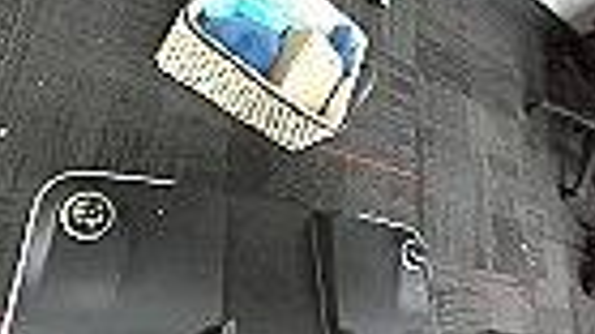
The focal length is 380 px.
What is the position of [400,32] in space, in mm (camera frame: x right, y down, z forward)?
(341, -449, 1306)

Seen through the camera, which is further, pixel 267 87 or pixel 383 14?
pixel 383 14

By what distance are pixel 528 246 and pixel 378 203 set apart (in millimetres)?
778

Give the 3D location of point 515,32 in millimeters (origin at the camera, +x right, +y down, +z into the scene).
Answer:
(986, -610, 1788)

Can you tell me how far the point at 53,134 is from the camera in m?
0.667

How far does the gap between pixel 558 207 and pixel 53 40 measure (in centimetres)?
188.8

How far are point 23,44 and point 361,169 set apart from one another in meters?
0.818

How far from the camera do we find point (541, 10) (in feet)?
5.897

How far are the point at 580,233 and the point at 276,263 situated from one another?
171.6cm

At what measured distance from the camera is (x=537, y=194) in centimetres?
158.9

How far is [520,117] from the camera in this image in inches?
64.75

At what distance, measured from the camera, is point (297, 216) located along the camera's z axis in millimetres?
657

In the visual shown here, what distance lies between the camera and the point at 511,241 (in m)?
1.415

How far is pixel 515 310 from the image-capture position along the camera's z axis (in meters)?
1.345

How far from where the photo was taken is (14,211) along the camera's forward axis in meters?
0.612

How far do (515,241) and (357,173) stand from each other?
77.8 centimetres

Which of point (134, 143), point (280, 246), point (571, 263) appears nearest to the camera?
point (280, 246)

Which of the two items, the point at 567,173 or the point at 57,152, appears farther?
the point at 567,173

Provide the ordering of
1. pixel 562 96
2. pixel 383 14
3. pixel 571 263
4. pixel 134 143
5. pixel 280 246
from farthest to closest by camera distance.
pixel 562 96 > pixel 571 263 > pixel 383 14 > pixel 134 143 > pixel 280 246

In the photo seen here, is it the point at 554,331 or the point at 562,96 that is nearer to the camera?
the point at 554,331

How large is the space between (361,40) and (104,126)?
602mm

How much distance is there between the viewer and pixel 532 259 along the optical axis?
1.474 m

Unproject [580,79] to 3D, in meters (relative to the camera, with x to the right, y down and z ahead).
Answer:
(1.306, -0.406, 1.833)
